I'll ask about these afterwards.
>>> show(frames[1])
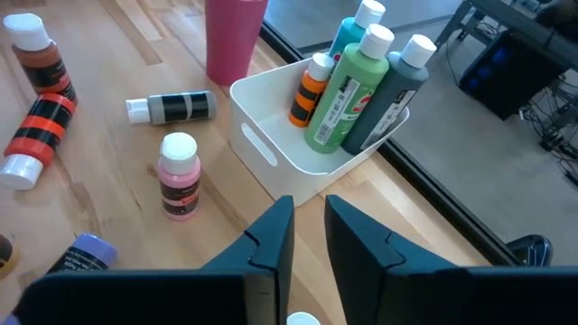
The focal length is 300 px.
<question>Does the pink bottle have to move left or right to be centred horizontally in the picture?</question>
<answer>right</answer>
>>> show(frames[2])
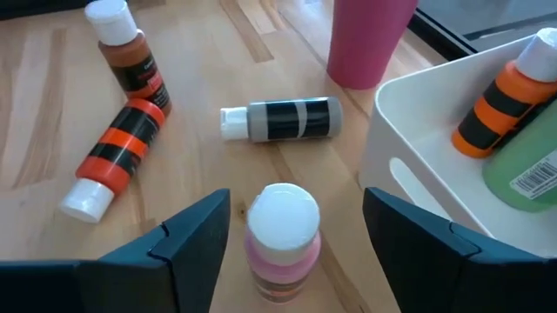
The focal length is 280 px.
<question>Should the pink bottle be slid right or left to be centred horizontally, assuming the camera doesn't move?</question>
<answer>left</answer>
